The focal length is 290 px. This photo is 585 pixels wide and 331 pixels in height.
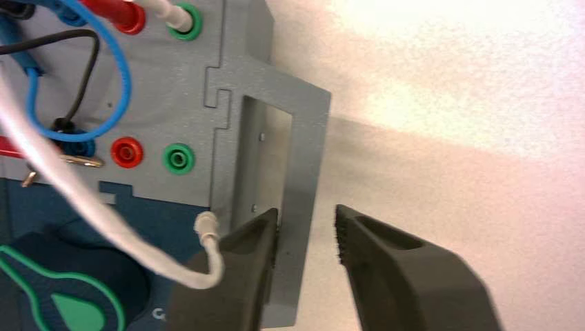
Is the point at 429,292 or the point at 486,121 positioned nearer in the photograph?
the point at 429,292

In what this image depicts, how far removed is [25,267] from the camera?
12.7cm

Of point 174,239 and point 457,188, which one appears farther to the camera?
point 457,188

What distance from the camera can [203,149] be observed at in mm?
132

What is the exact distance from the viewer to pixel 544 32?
18.7 cm

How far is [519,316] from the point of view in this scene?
0.233m

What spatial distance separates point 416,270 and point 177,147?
0.105 metres

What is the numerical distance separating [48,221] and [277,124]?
0.450 ft

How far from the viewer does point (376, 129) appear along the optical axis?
20.7 centimetres

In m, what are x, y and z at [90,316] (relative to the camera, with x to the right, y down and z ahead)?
(-0.090, 0.069, 0.130)

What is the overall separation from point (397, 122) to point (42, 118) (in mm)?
202

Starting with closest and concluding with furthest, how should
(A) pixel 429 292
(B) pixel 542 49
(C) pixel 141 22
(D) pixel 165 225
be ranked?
(A) pixel 429 292, (C) pixel 141 22, (D) pixel 165 225, (B) pixel 542 49

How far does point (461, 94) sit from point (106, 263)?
0.759 ft

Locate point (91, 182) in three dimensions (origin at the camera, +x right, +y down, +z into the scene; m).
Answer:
(-0.095, 0.009, 0.139)

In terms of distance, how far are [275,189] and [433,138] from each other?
0.118 metres

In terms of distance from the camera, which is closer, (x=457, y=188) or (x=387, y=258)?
(x=387, y=258)

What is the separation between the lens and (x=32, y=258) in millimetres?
126

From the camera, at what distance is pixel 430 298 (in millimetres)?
70

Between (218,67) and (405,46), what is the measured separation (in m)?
0.134

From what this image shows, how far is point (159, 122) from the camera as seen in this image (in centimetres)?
13.0

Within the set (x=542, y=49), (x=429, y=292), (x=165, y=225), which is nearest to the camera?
(x=429, y=292)

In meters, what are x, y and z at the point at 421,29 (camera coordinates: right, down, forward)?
(0.085, -0.088, 0.191)

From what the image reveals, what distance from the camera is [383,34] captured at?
0.193 metres
